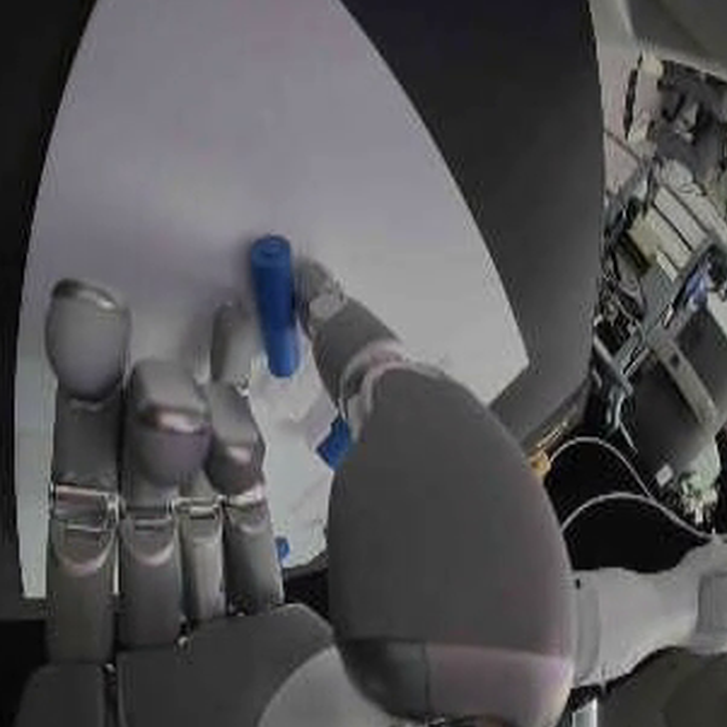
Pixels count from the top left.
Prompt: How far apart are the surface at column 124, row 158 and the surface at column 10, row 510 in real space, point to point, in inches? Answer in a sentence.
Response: The 3D distance between the surface at column 124, row 158 and the surface at column 10, row 510 comes to 7.2 inches.

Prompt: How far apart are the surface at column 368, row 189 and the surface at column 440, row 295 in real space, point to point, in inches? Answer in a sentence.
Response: The 3D distance between the surface at column 368, row 189 and the surface at column 440, row 295 comes to 3.1 inches.

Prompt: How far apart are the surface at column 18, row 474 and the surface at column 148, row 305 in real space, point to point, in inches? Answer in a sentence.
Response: The 3D distance between the surface at column 18, row 474 and the surface at column 148, row 305 comes to 4.5 inches.

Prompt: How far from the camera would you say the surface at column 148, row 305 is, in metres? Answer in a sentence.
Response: The surface at column 148, row 305 lies at roughly 0.100 metres from the camera.

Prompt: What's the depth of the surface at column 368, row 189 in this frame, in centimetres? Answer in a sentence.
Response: Seen from the camera, the surface at column 368, row 189 lies at a depth of 12.3 centimetres.

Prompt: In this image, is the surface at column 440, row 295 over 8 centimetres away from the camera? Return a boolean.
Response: true

